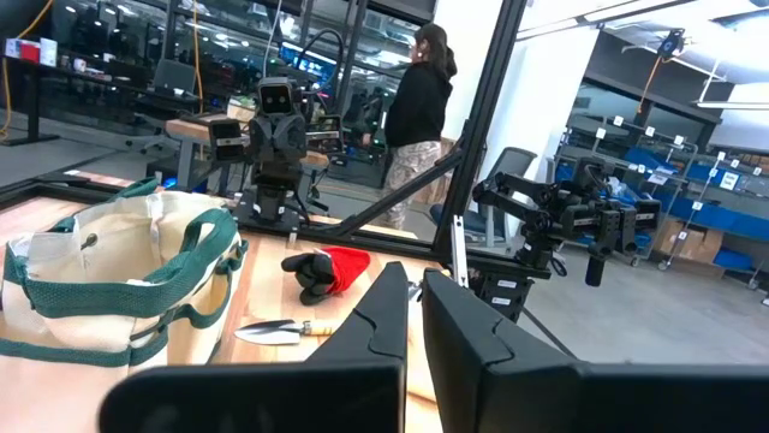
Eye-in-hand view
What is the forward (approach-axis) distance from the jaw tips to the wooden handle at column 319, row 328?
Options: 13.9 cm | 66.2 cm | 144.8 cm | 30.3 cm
30.3 cm
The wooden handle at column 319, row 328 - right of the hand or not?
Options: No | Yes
No
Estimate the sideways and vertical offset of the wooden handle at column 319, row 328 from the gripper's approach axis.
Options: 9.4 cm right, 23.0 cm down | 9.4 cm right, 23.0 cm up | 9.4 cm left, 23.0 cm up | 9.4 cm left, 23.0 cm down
9.4 cm left, 23.0 cm down
